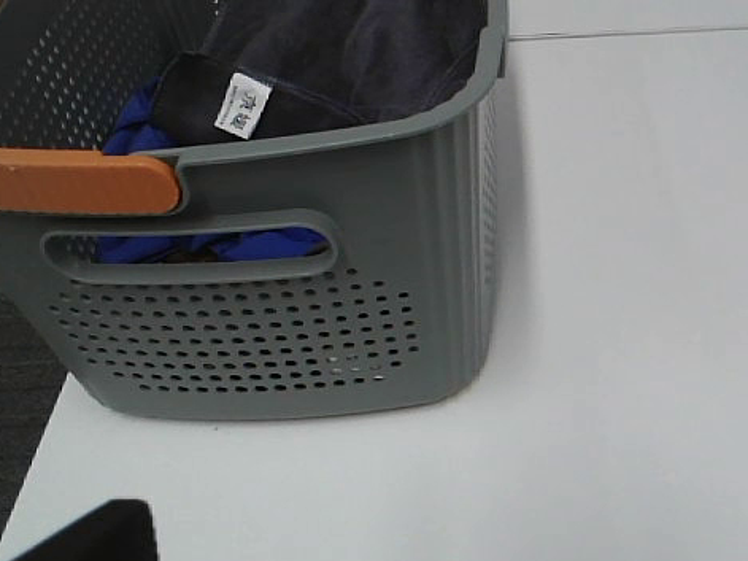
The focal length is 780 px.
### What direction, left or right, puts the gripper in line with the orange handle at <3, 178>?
It's left for the orange handle at <3, 178>.

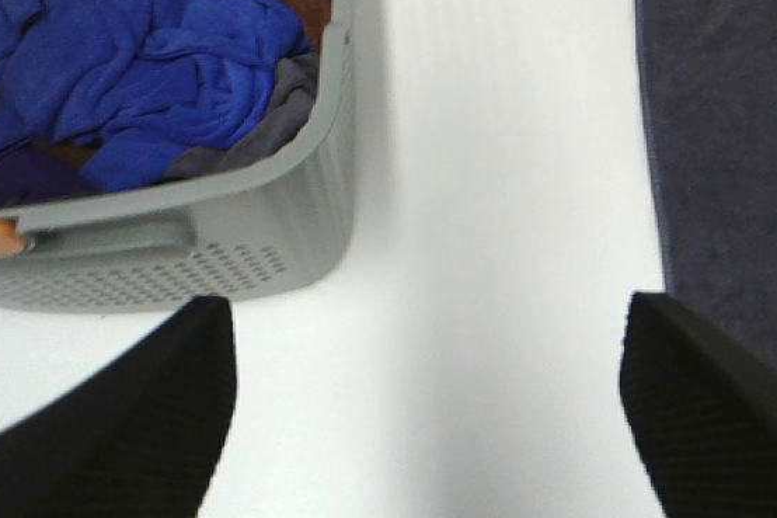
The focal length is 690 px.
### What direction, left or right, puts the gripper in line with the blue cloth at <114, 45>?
It's left for the blue cloth at <114, 45>.

